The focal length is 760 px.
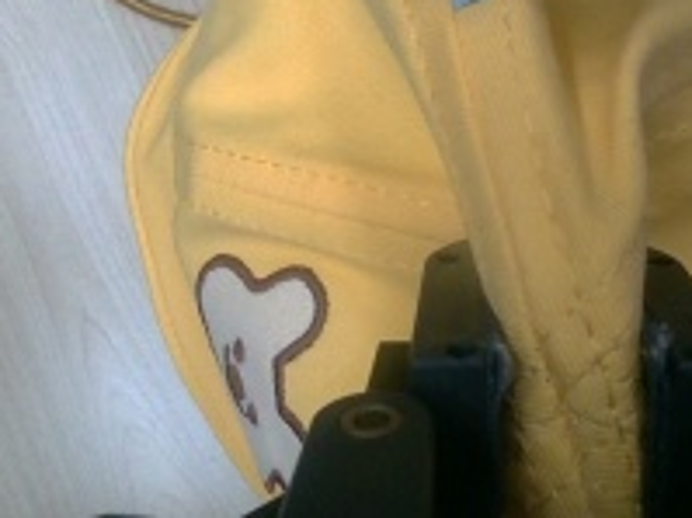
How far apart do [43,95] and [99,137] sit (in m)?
0.03

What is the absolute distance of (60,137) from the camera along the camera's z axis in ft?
1.05

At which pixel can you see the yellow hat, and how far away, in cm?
(554, 203), 8.0 cm

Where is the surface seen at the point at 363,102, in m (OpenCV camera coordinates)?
(0.003, -0.025, 0.124)

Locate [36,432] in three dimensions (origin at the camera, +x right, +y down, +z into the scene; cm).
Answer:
(-11.8, 6.8, 31.5)

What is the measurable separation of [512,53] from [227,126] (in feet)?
0.26

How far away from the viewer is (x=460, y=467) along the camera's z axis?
7.9 cm

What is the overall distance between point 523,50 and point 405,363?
0.124ft

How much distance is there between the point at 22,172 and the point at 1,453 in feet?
0.36

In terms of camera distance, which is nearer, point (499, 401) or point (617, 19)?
point (499, 401)

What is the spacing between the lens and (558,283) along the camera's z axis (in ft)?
0.26

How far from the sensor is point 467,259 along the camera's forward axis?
105 mm

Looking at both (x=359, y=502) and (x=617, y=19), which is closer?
(x=359, y=502)

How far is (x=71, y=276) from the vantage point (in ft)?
1.04

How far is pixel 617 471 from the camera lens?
0.08m

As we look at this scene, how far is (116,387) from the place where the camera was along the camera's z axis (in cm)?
31.5

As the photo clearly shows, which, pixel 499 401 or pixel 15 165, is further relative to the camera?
pixel 15 165

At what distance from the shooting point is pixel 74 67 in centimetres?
32.0
